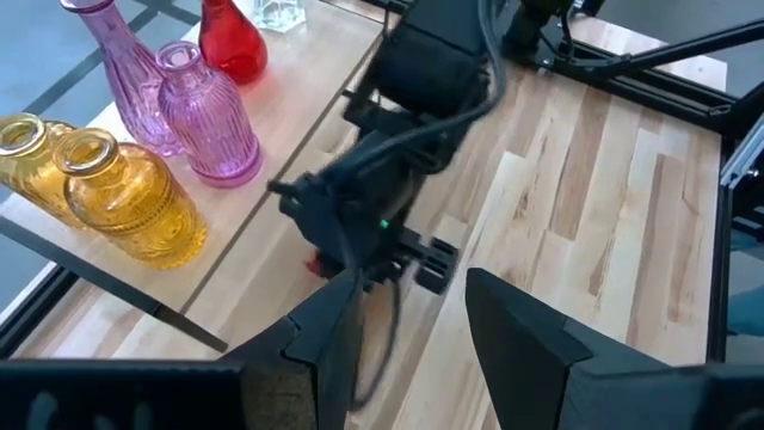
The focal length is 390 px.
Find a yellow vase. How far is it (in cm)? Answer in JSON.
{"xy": [125, 196], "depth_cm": 24.3}
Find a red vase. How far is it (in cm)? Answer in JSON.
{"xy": [234, 51], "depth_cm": 39.0}
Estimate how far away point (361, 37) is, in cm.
46.4
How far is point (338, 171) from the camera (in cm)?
23.2
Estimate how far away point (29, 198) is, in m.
0.28
